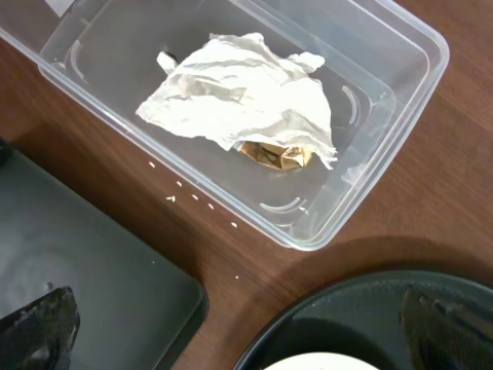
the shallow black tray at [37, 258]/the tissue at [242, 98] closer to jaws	tissue
